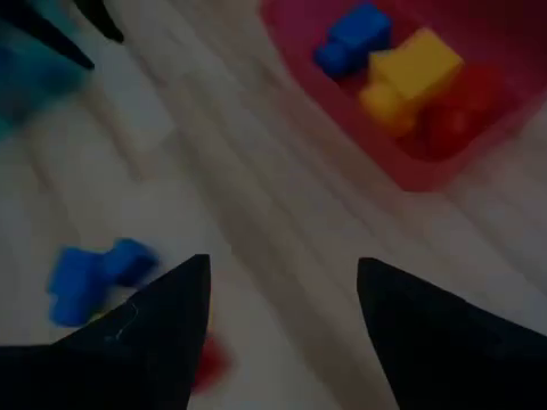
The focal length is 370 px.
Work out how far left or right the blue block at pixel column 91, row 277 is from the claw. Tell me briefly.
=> Just about 13.3 centimeters left.
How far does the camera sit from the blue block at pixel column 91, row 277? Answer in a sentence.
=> The blue block at pixel column 91, row 277 sits about 28.0 centimeters away.
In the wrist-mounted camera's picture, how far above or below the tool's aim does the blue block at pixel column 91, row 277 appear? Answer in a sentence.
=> It's 9.3 centimeters down.
